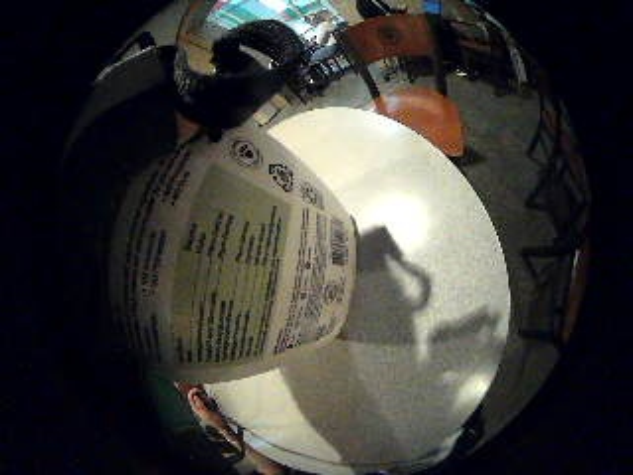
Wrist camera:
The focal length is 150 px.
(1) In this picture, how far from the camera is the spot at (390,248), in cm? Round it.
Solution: About 8cm.
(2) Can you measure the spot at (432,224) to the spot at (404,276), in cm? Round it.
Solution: About 3cm.
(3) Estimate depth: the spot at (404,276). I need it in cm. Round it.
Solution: About 8cm.
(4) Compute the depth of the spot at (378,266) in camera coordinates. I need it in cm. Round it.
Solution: About 9cm.
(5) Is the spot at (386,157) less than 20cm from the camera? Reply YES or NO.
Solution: YES.
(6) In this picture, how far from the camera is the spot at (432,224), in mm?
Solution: About 73mm.
